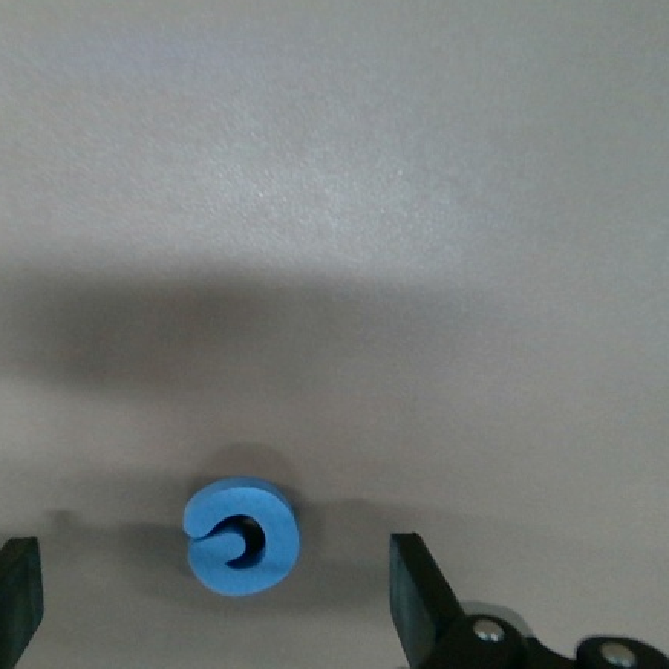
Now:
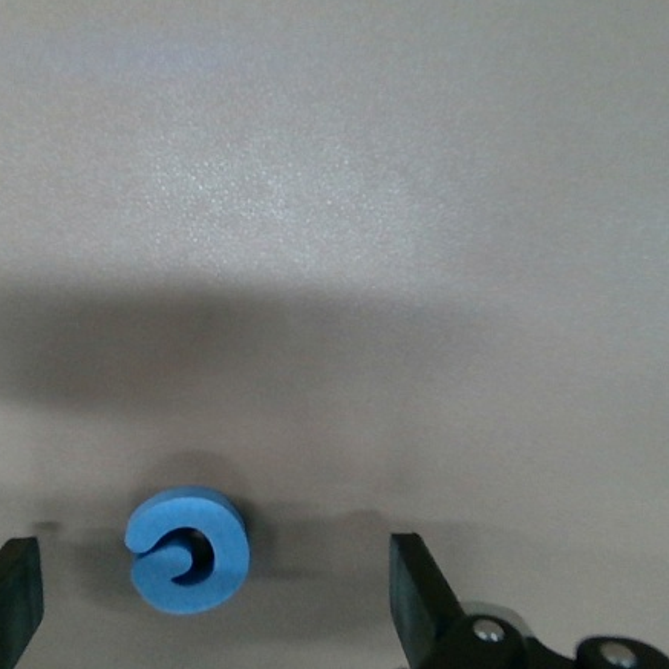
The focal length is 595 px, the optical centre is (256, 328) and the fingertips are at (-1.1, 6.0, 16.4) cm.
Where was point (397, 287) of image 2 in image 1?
[408, 277]
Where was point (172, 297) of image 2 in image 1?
[191, 284]
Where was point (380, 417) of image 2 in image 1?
[398, 408]
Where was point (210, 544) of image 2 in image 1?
[262, 531]
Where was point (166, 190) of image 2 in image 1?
[182, 180]
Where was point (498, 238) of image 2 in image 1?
[506, 232]
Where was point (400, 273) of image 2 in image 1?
[411, 264]
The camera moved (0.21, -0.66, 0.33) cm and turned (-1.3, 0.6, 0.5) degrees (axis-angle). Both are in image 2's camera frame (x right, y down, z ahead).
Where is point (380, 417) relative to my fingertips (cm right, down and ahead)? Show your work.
Match in image 1: (398, 408)
Lens distortion: small
With the camera's turn undone = (398, 408) rotated by (1.3, -0.6, -0.5) degrees = (392, 393)
Parallax in y = 393 - 417 = -24 px
Pixels from centre = 393 - 328 = 65 px
Depth = (focal length * move down - pixels from centre * move ahead) / parallax = (595 * (-0.66) - 65 * 0.33) / (-24) = (-392.7 - 21.45) / (-24) = -414.15 / (-24) = 17.3 cm
Right of the camera = (x - centre x) * depth / focal length = (380 - 256) * 17.3 / 595 = 3.6 cm
Down from the camera = (y - centre y) * depth / focal length = (417 - 328) * 17.3 / 595 = 2.6 cm
From the fingertips = (right, down, depth) - fingertips = (3.6, 2.6, 17.3) - (-1.1, 6.0, 16.4) = (4.7, -3.4, 0.9) cm
Would the fingertips close on that exact spot? no
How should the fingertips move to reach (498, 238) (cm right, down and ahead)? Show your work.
Match in image 1: (506, 232)
Lens distortion: small
With the camera's turn undone = (506, 232) rotated by (1.3, -0.6, -0.5) degrees = (499, 216)
Parallax in y = 216 - 238 = -22 px
Pixels from centre = 216 - 328 = -112 px
Depth = (focal length * move down - pixels from centre * move ahead) / parallax = (595 * (-0.66) - (-112) * 0.33) / (-22) = (-392.7 - (-36.96)) / (-22) = -355.74 / (-22) = 16.2 cm
Right of the camera = (x - centre x) * depth / focal length = (498 - 256) * 16.2 / 595 = 6.6 cm
Down from the camera = (y - centre y) * depth / focal length = (238 - 328) * 16.2 / 595 = -2.5 cm
From the fingertips = (right, down, depth) - fingertips = (6.6, -2.5, 16.2) - (-1.1, 6.0, 16.4) = (7.7, -8.5, -0.2) cm
Would the fingertips close on that exact spot? no
